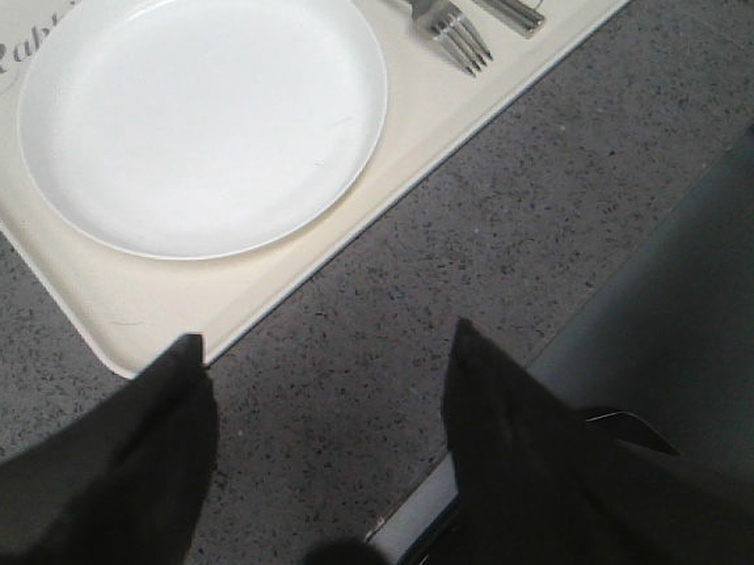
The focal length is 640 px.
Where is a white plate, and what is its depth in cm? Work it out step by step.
Position in the image: (205, 101)
Edges: (20, 106), (384, 106)
Apparent size = 384 − 20 = 364 px
Physical size ≈ 18.3 cm
Depth = focal length × physical size ÷ apparent size = 640 × 18.3 ÷ 364 = 32.2 cm
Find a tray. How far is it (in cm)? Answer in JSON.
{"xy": [129, 304], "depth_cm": 29.7}
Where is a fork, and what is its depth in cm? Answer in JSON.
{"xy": [437, 19], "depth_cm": 33.8}
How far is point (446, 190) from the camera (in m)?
0.32
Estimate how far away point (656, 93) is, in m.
0.33
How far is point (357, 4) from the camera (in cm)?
36.6
